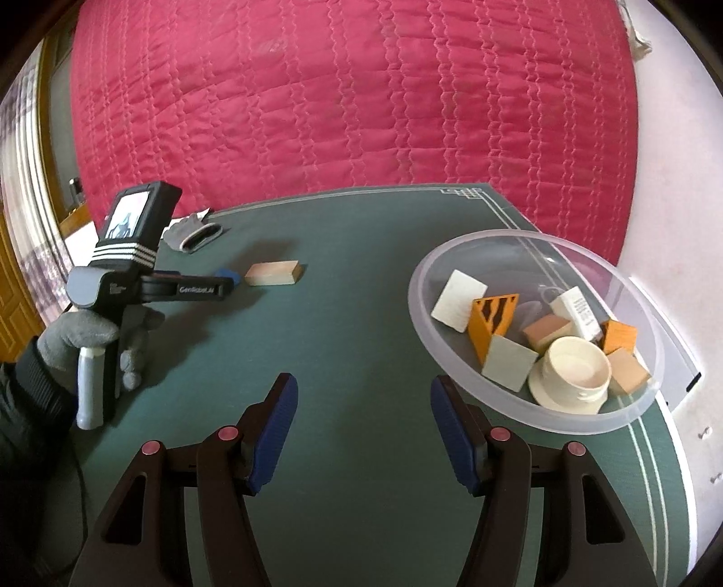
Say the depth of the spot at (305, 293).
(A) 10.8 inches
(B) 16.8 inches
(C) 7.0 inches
A
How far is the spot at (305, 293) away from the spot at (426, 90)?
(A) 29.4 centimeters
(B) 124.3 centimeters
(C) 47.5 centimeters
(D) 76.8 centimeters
C
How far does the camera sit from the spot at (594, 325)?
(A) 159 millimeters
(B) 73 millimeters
A
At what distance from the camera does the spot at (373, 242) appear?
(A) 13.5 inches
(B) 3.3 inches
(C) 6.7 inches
A
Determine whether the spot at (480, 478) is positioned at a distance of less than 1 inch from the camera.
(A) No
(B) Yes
A
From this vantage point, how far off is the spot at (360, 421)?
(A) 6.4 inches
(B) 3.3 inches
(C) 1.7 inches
A
